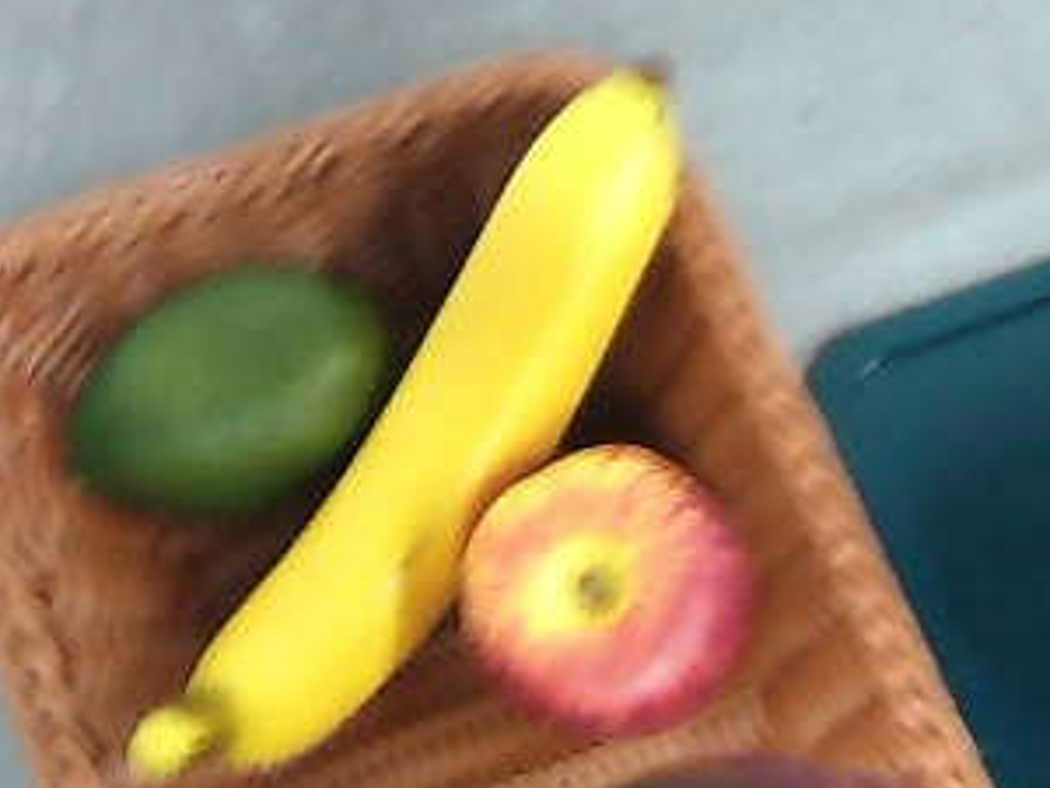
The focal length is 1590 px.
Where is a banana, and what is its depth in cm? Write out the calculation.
Position in the image: (355, 593)
Edge pixels: (229, 761), (670, 109)
Size in pixels = sqrt((670 - 229)^2 + (761 - 109)^2) = 787 px
True size ≈ 18.5 cm
Depth = focal length * true size / size in pixels = 1590 * 18.5 / 787 = 37.4 cm
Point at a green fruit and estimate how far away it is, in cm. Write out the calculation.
Position in the image: (239, 390)
Edge pixels: (77, 471), (380, 319)
Size in pixels = sqrt((380 - 77)^2 + (471 - 319)^2) = 339 px
True size ≈ 8.4 cm
Depth = focal length * true size / size in pixels = 1590 * 8.4 / 339 = 39.4 cm
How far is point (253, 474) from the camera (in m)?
0.39
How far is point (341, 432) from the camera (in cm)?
39.7
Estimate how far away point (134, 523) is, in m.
0.42
